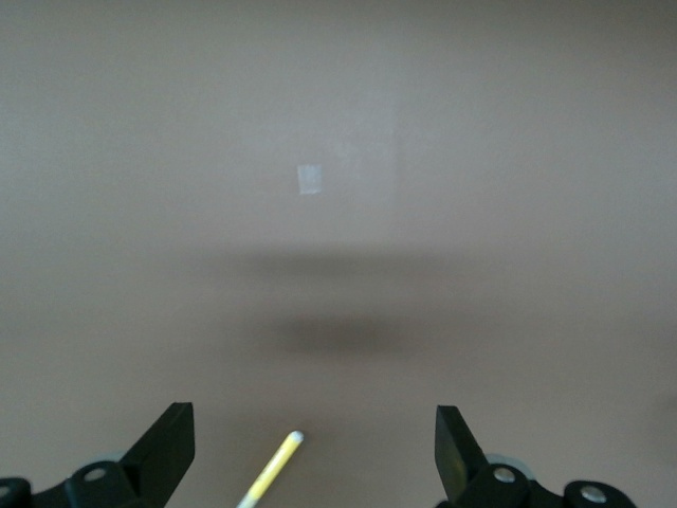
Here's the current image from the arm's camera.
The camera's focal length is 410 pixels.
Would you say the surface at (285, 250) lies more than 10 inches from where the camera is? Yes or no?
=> yes
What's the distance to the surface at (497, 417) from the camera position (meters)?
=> approximately 0.481 meters
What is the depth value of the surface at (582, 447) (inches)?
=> approximately 19.1 inches
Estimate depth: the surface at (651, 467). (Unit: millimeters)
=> approximately 489 millimeters
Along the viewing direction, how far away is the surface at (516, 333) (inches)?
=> approximately 18.3 inches
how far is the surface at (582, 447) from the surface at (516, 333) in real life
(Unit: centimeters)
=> approximately 16.7 centimeters
